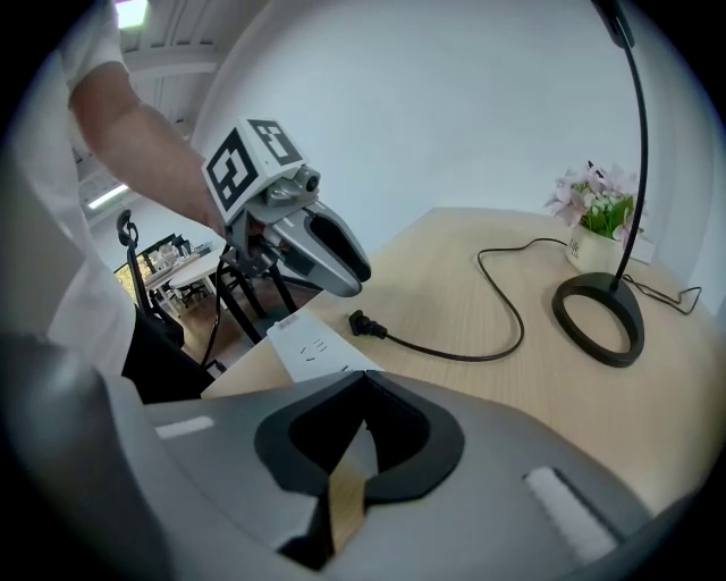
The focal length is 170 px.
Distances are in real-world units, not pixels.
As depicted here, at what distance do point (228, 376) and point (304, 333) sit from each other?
12.8 cm

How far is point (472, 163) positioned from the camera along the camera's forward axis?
0.55 metres

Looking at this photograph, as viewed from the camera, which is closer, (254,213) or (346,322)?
(254,213)

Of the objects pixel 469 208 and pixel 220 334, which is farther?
pixel 220 334

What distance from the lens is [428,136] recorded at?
1.885 ft

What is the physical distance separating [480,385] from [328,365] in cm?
12.9

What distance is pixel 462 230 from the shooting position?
425 mm

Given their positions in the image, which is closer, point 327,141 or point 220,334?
point 327,141

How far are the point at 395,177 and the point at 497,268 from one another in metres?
0.74

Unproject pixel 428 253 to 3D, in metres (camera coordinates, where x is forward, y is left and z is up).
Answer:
(0.341, -0.133, 0.071)

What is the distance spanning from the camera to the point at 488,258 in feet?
0.93

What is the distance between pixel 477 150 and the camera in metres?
0.51

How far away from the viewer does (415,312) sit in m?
0.21

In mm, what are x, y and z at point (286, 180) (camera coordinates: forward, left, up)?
(134, 72, 98)

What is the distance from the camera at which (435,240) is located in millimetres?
400

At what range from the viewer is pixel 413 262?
1.054 ft

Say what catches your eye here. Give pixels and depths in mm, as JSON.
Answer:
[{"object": "black plug", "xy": [361, 326], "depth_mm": 187}, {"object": "white power strip", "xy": [313, 344], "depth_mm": 150}]

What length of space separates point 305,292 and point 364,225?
1097 mm
